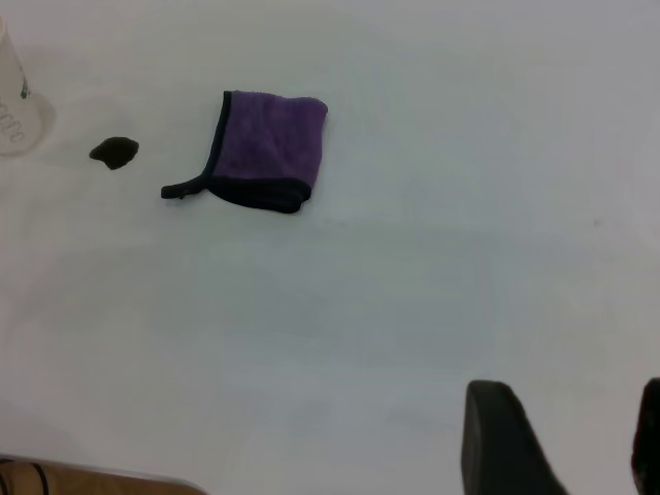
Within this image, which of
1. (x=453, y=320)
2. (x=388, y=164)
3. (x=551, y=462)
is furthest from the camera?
(x=388, y=164)

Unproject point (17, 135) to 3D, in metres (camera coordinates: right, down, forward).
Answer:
(-0.286, -0.109, 0.590)

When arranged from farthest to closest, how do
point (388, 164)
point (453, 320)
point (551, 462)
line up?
point (388, 164) → point (453, 320) → point (551, 462)

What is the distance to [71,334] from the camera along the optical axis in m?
0.505

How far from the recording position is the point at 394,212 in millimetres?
560

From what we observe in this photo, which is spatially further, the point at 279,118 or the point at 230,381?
the point at 279,118

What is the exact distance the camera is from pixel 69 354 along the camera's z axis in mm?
497

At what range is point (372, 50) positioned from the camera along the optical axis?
0.665 metres

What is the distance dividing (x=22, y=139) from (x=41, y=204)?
75mm

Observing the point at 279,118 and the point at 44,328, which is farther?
the point at 279,118

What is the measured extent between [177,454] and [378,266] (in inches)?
8.53

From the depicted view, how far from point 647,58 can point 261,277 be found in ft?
1.521

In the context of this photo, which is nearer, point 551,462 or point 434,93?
point 551,462

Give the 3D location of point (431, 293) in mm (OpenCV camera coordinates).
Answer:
(89, 34, 519)

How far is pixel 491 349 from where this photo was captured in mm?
493

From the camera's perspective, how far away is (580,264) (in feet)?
1.743

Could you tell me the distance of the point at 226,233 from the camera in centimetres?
55.2

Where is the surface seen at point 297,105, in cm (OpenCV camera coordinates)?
(-2.6, -14.2, 60.7)

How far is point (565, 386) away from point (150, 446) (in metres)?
0.312

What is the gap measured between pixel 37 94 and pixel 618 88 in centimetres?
58.2

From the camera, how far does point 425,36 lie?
0.674 metres

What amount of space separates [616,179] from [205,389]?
15.98 inches

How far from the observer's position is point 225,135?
1.961ft
